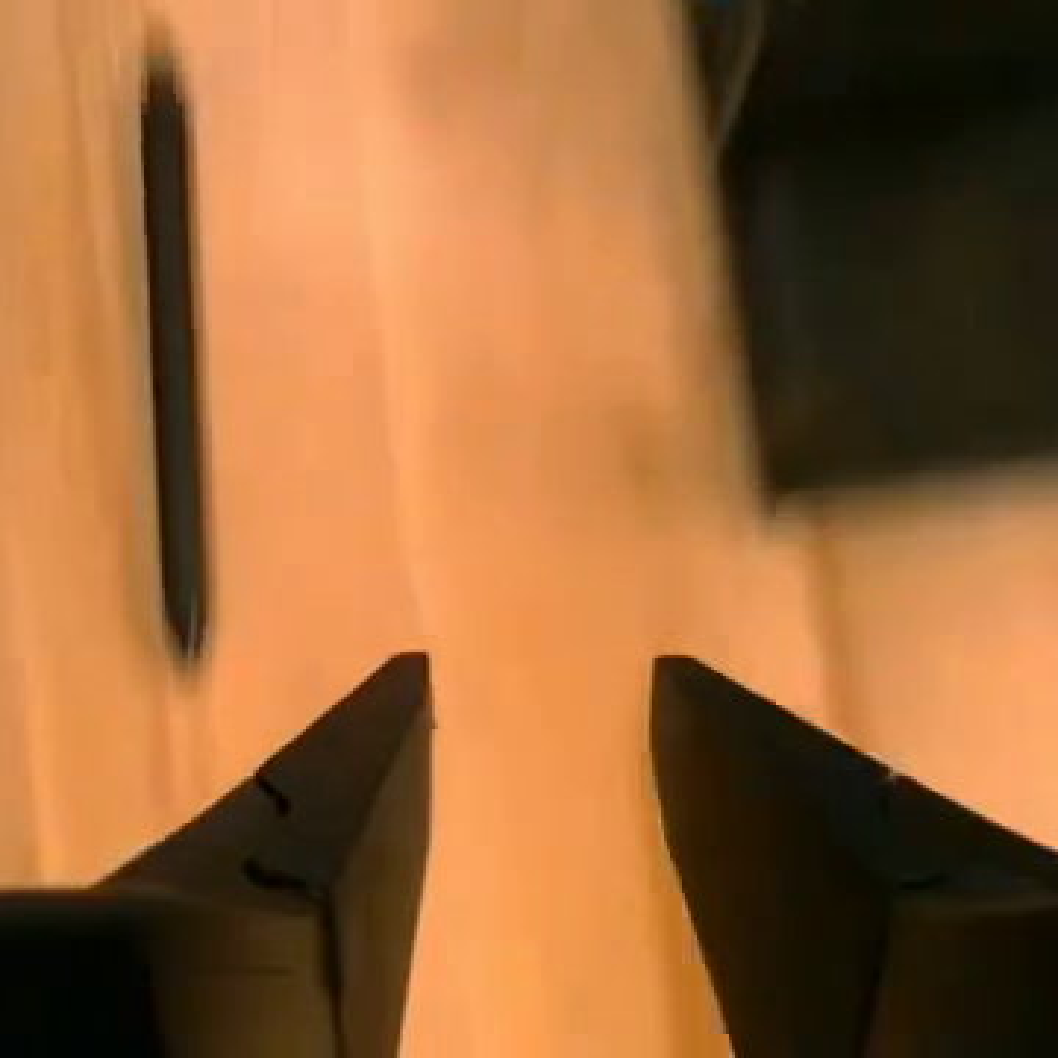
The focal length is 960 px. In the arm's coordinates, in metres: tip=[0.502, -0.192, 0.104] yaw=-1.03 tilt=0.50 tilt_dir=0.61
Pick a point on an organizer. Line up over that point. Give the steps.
Organizer: pixel (977, 265)
Spot straight below the gripper: (532, 679)
Gap right in the picture ≈ 0.100 m
Gap up in the picture ≈ 0.091 m
Picture right, in the arm's axes = (cos(yaw), sin(yaw)) = (cos(-1.03), sin(-1.03)) = (0.515, -0.857)
Picture up, in the arm's axes = (-sin(yaw), cos(yaw)) = (0.857, 0.515)
Move = gap right × picture right + gap up × picture up = 0.100 × (0.515, -0.857) + 0.091 × (0.857, 0.515) = (0.129, -0.039) m
New position = tip + move = (0.502, -0.192) + (0.129, -0.039) = (0.631, -0.231) m
Length of the move = √(0.129² + (-0.039)²) = 0.135 m
Lined up already (within 0.02 m)? 0.135 ≥ 0.02, so no
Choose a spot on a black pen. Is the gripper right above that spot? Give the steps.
Black pen: pixel (174, 351)
Spot straight below the gripper: (532, 679)
Gap right in the picture ≈ -0.080 m
Gap up in the picture ≈ 0.071 m
Picture right, in the arm's axes = (cos(yaw), sin(yaw)) = (cos(-1.03), sin(-1.03)) = (0.515, -0.857)
Picture up, in the arm's axes = (-sin(yaw), cos(yaw)) = (0.857, 0.515)
Move = gap right × picture right + gap up × picture up = -0.080 × (0.515, -0.857) + 0.071 × (0.857, 0.515) = (0.020, 0.105) m
New position = tip + move = (0.502, -0.192) + (0.020, 0.105) = (0.522, -0.087) m
Length of the move = √(0.020² + 0.105²) = 0.107 m
Lined up (within 0.02 m)? 0.107 ≥ 0.02, so no
